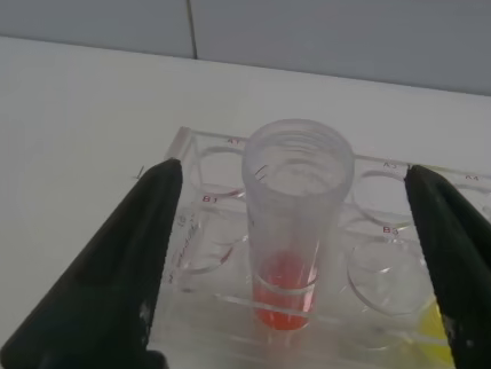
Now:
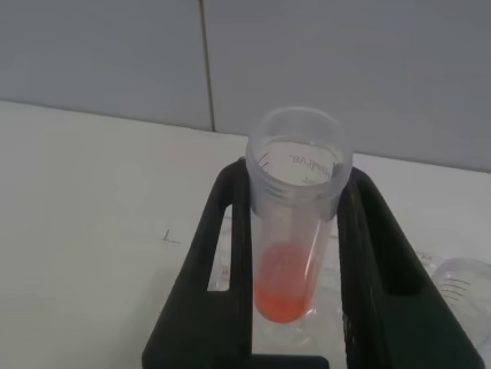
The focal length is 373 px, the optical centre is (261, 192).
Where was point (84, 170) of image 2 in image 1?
[40, 102]
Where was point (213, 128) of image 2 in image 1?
[195, 56]
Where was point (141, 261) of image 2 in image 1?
[106, 203]
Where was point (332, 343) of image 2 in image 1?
[342, 292]
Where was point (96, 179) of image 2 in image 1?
[55, 112]
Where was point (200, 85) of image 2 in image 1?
out of view
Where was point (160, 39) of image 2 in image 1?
out of view
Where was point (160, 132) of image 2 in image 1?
[133, 60]
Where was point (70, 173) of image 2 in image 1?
[23, 106]
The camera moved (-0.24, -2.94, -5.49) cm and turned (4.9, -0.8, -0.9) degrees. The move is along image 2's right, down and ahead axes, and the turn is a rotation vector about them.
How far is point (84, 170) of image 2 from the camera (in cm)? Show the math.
Match in image 1: (40, 102)
Lens distortion: small
Corrected for the turn = (40, 102) rotated by (-4.9, 0.8, 0.9) degrees = (52, 132)
Shift in y = 132 - 170 = -38 px
Pixels from centre = 132 - 192 = -60 px
Depth = (focal length · move down - pixels from centre · move ahead) / shift = (373 · (-2.94) - (-60) · (-5.49)) / (-38) = (-1096.62 - 329.4) / (-38) = -1426.02 / (-38) = 37.5 cm
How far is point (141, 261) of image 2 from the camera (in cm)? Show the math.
Match in image 1: (106, 203)
Lens distortion: small
Corrected for the turn = (106, 203) rotated by (-4.9, 0.8, 0.9) degrees = (111, 233)
Shift in x = 111 - 141 = -30 px
Pixels from centre = 111 - 261 = -150 px
Depth = (focal length · move right - pixels from centre · move ahead) / shift = (373 · (-0.24) - (-150) · (-5.49)) / (-30) = (-89.52 - 823.5) / (-30) = -913.02 / (-30) = 30.4 cm
